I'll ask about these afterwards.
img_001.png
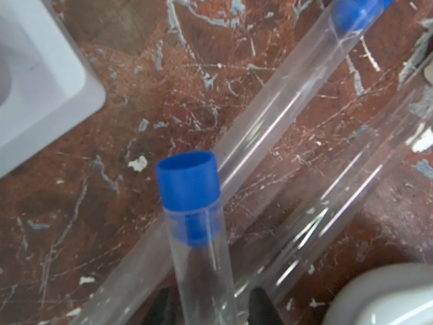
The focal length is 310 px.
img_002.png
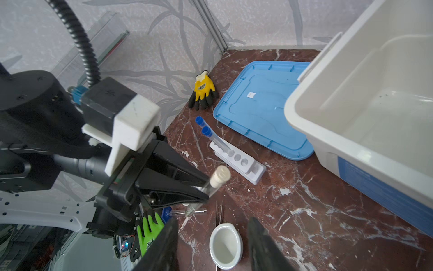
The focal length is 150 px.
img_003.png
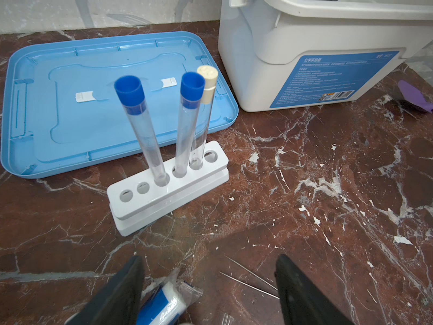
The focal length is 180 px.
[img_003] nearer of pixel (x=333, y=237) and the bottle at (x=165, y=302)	The bottle at (x=165, y=302).
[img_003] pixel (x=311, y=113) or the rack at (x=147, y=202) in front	The rack at (x=147, y=202).
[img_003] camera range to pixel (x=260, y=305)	21.3 centimeters.
